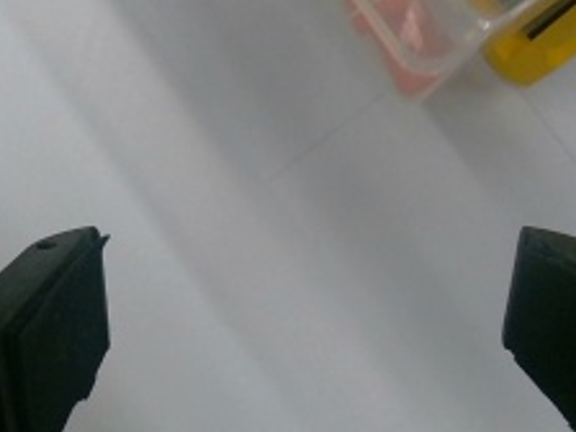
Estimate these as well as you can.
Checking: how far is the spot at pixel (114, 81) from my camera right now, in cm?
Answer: 30.5 cm.
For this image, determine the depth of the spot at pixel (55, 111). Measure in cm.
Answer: 30.3 cm.
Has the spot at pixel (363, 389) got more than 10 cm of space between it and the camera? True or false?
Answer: True.
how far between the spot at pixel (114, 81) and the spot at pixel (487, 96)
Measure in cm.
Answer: 20.2 cm.
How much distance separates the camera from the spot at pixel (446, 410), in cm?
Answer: 30.0 cm.
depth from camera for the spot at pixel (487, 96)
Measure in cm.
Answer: 31.0 cm.
